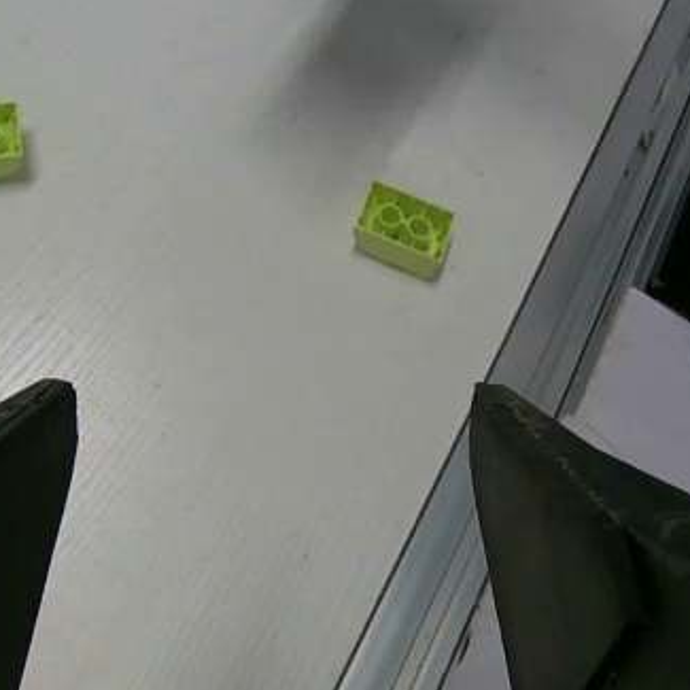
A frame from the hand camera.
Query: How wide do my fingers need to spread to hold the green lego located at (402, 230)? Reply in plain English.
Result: It's about 4.7 cm across.
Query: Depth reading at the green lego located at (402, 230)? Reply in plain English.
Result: I'd estimate 42.4 cm.
